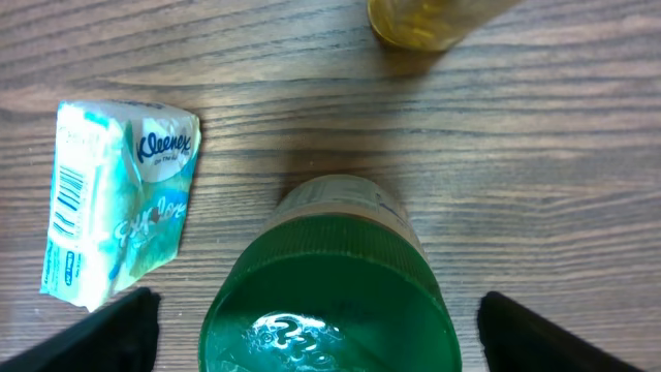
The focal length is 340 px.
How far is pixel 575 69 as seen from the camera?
139 mm

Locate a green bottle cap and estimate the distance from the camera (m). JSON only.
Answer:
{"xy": [331, 304], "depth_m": 0.076}

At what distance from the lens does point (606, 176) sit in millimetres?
148

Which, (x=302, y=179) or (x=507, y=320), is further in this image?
(x=302, y=179)

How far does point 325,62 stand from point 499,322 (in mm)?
116

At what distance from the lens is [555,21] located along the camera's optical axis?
13.5 cm

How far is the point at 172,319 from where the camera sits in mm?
182

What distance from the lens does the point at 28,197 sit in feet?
0.560

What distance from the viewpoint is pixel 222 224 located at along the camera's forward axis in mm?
166

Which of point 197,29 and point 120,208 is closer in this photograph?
point 120,208

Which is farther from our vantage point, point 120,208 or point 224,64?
point 224,64

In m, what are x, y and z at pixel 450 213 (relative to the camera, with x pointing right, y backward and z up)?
(0.058, -0.157, -0.014)

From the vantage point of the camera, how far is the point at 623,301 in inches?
6.33

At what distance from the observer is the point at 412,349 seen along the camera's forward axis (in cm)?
7.7

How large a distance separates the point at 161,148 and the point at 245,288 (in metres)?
0.076

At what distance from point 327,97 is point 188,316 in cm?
13.7

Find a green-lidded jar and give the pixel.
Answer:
(341, 211)

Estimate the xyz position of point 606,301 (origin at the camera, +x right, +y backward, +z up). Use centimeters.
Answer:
(13.6, -16.1, -5.7)

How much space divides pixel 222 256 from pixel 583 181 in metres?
0.174
